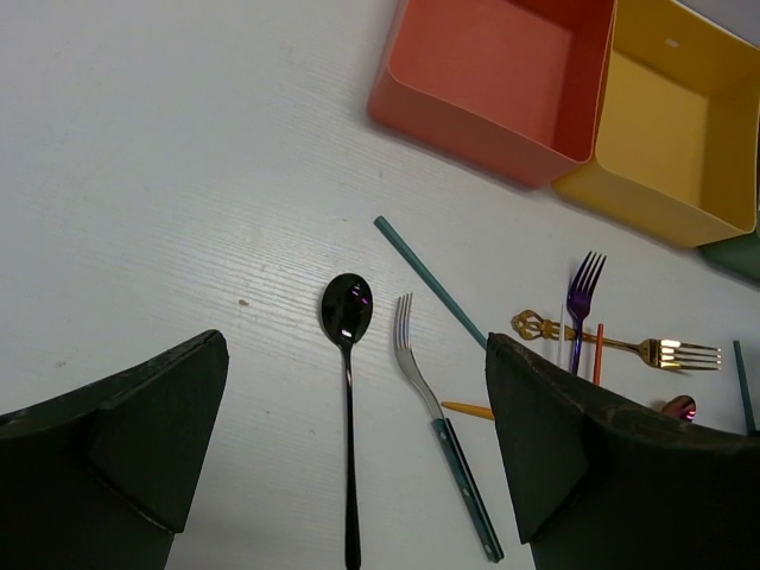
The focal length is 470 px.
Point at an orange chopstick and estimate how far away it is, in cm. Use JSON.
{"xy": [600, 329], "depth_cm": 41.9}
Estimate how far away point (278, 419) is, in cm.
32.9
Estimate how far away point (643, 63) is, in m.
0.502
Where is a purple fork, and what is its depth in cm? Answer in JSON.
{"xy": [584, 284], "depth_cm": 42.2}
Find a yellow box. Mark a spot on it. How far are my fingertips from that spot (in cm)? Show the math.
Where the fingertips would meet: at (354, 342), depth ~ 14.9 cm
Yellow box: at (671, 171), depth ~ 48.7 cm
Forward = object depth - fingertip depth = 48.7 - 14.9 = 33.8 cm
Right of the fingertips ~ 32.2 cm
Down from the fingertips ~ -14.1 cm
Straight-line distance = sqrt(forward**2 + right**2 + down**2) = sqrt(33.8**2 + 32.2**2 + (-14.1)**2) = 48.8 cm
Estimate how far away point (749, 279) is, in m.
0.491
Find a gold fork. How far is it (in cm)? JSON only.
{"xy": [666, 355], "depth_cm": 43.2}
